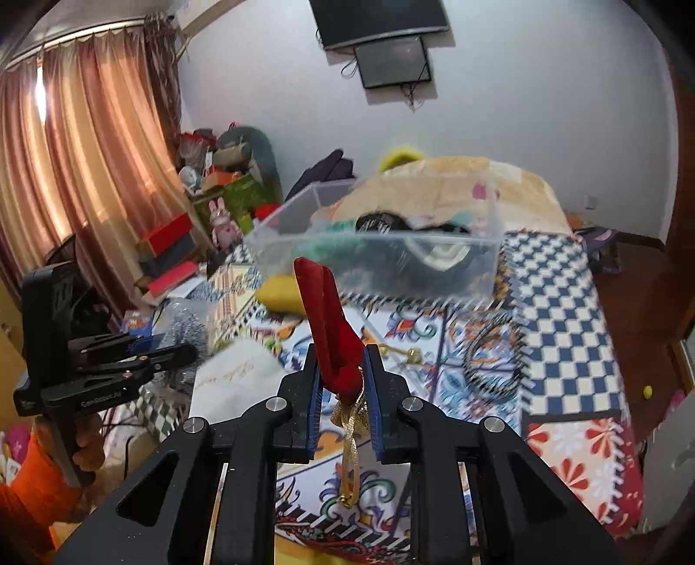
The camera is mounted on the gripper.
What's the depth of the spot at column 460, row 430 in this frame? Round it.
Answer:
I'd say 6 cm.
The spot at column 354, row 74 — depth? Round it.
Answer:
Roughly 121 cm from the viewpoint.
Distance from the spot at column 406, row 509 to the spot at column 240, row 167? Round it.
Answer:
They're about 198 cm apart.
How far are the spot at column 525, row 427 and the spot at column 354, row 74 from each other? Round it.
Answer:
Approximately 173 cm.
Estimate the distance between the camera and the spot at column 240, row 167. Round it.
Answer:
Maybe 167 cm.
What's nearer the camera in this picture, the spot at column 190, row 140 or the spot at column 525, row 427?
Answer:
the spot at column 525, row 427
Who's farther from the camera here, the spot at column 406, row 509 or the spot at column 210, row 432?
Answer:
The spot at column 406, row 509.
